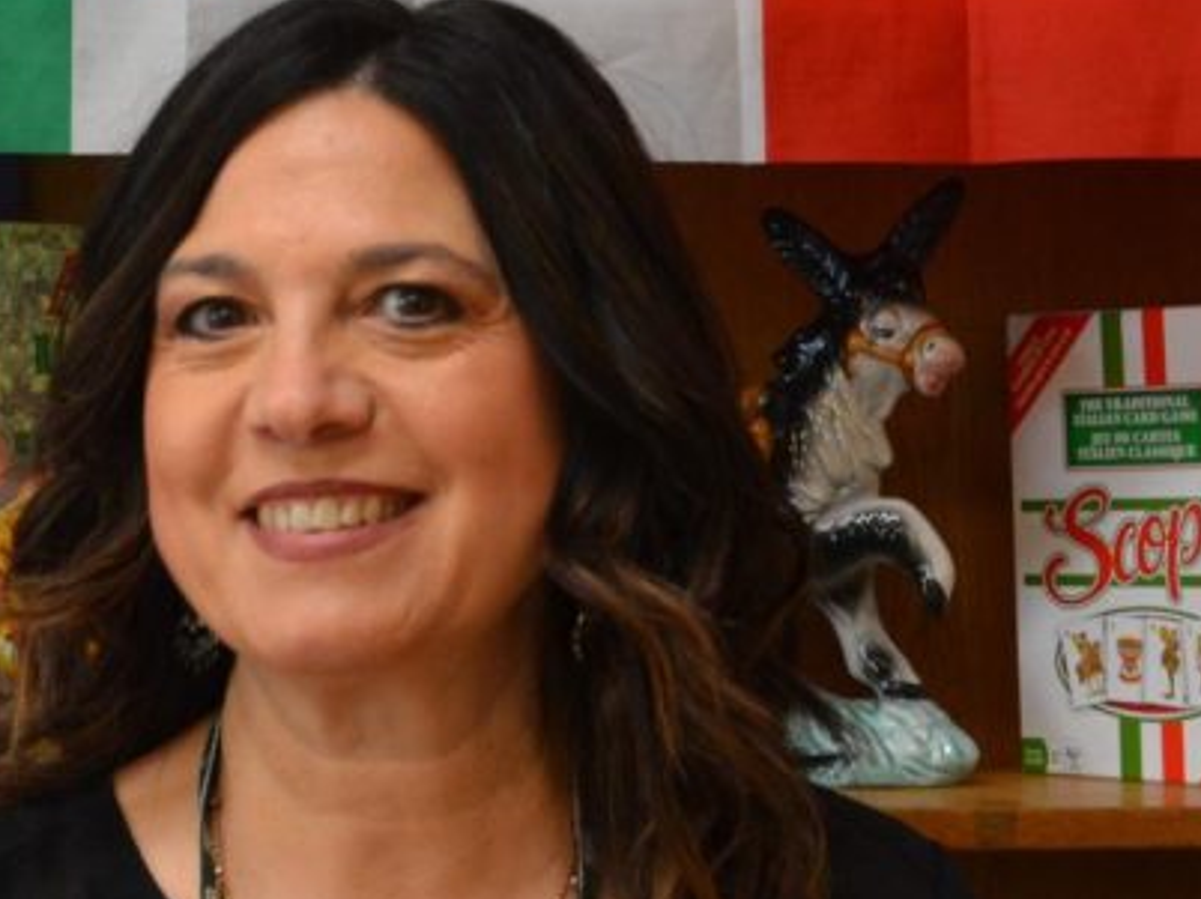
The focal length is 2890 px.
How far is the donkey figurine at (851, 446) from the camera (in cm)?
173.7
